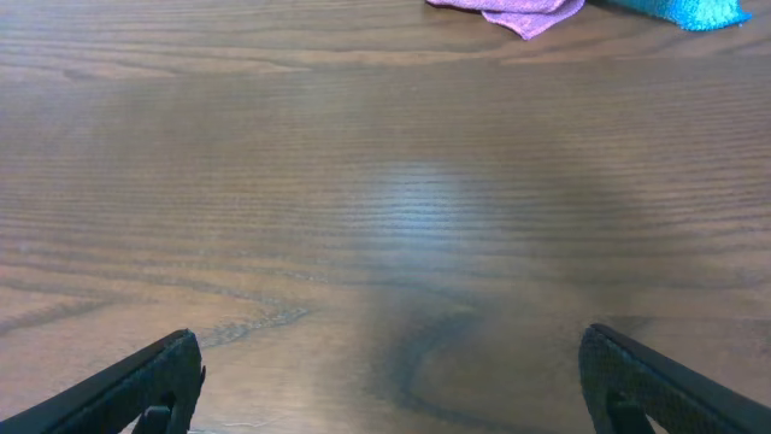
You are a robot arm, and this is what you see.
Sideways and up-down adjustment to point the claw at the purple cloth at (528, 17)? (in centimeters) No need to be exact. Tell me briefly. Translate 11 centimetres to the right and 9 centimetres up.
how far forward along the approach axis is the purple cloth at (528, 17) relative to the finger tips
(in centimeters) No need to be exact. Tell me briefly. 25 centimetres from the fingertips.
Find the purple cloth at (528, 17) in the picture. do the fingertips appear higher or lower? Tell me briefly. The fingertips are lower in the picture.
